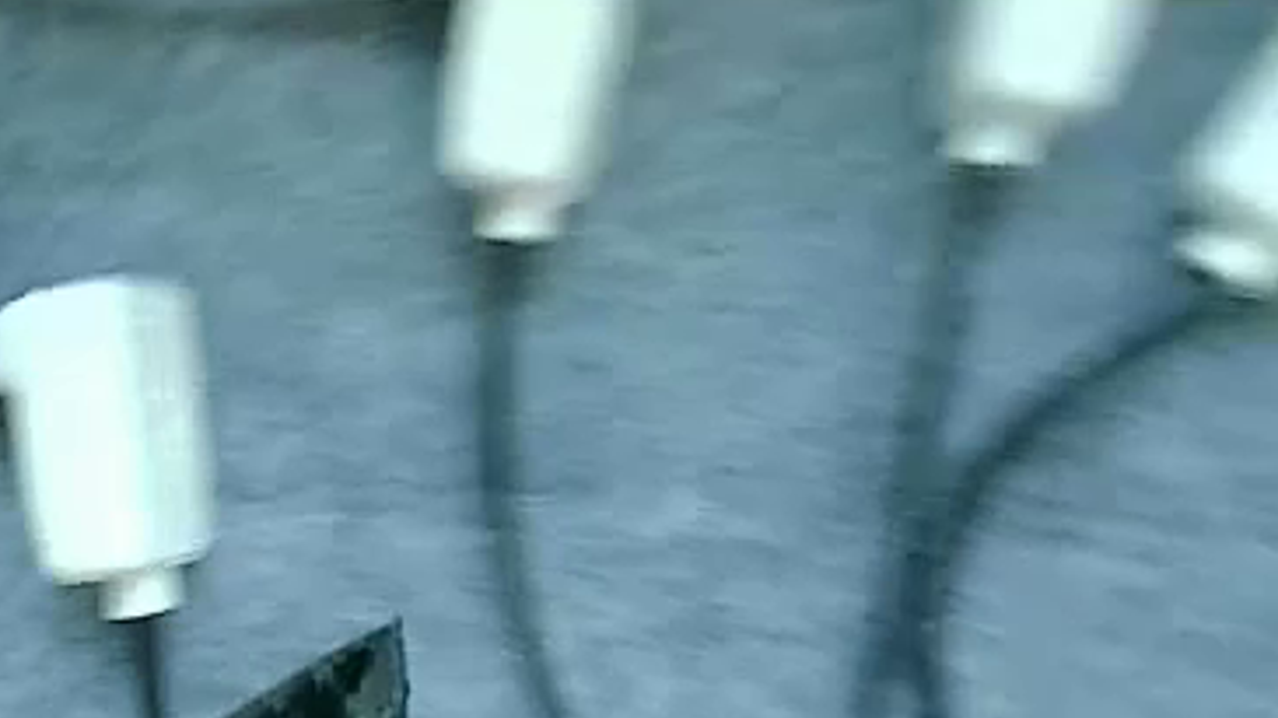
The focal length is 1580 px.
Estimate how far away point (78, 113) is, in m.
0.292
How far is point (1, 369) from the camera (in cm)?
26.9
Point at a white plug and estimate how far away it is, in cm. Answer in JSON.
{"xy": [92, 366], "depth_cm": 26.1}
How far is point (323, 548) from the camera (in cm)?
28.2
